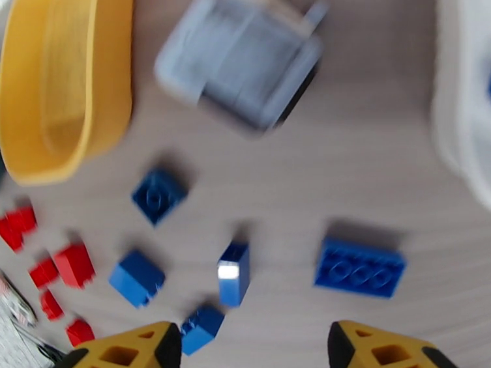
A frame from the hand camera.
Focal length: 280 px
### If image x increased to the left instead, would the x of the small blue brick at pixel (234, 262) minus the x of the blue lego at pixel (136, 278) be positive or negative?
Negative

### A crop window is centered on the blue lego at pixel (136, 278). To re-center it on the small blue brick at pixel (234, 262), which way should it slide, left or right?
Right

